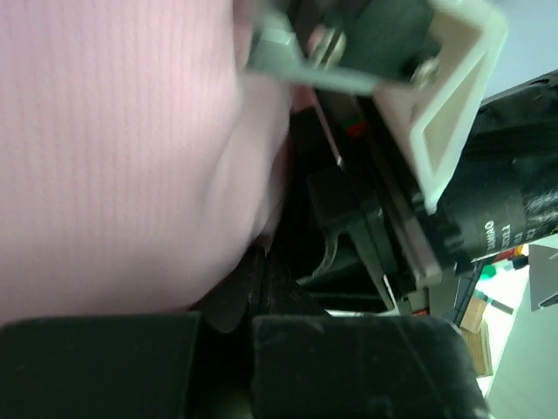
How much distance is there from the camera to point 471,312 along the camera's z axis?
87.63 inches

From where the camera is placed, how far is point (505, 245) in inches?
4.47

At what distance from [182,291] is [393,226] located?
0.061 meters

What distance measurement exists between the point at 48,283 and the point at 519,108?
133mm

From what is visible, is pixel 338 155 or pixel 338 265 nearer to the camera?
pixel 338 155

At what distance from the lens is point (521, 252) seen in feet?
7.768

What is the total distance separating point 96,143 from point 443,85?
0.070m

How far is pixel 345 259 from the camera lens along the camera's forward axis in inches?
5.66

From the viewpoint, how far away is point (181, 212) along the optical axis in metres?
0.078

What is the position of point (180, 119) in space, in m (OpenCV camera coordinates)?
(-0.019, -0.018, 0.065)

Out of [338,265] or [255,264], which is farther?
[338,265]

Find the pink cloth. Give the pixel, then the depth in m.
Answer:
[122,148], 0.061 m

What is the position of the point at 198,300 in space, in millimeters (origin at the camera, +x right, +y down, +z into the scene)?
(-24, 25, 98)

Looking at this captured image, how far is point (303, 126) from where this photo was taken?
114mm

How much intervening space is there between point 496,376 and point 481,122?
257.5 centimetres

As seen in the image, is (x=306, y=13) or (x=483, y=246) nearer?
(x=306, y=13)

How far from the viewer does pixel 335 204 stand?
96mm

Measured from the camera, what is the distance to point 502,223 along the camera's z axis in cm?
10.7
